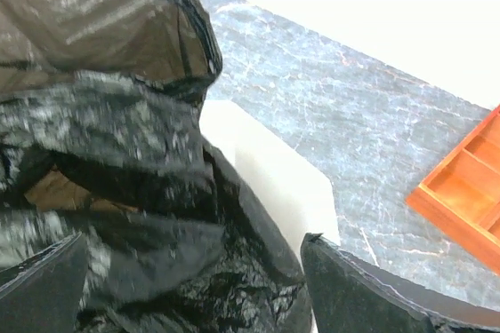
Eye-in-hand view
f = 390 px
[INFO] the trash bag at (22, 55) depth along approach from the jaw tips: 72 millimetres
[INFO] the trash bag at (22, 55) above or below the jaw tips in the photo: Above
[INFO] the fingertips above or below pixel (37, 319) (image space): Above
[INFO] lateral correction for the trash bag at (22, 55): Left
